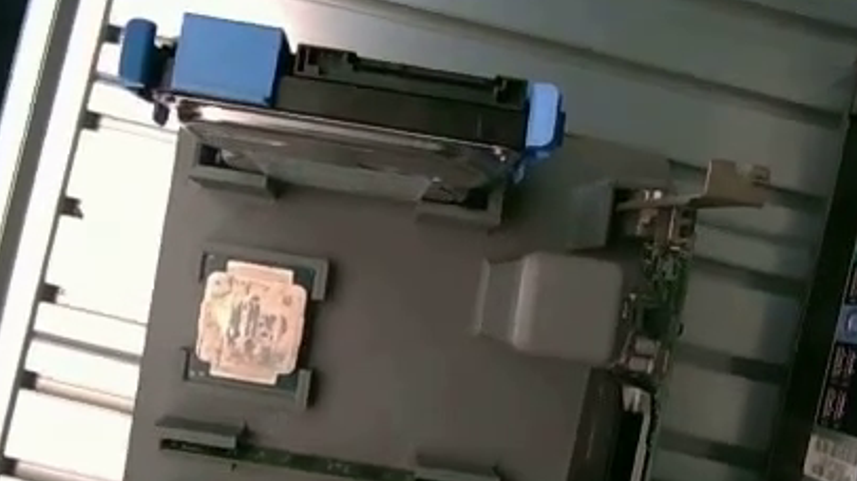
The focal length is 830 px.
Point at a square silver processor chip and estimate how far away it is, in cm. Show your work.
Position in the image: (252, 309)
Endpoints: (241, 381), (260, 264)
Size in the image = sqrt((260 - 241)^2 + (381 - 264)^2) = 119 px
True size: about 4.9 cm
Distance = focal length * true size / size in the image = 830 * 4.9 / 119 = 34.2 cm
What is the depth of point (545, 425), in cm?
36.2
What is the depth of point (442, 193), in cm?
30.3
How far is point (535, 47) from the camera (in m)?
0.37
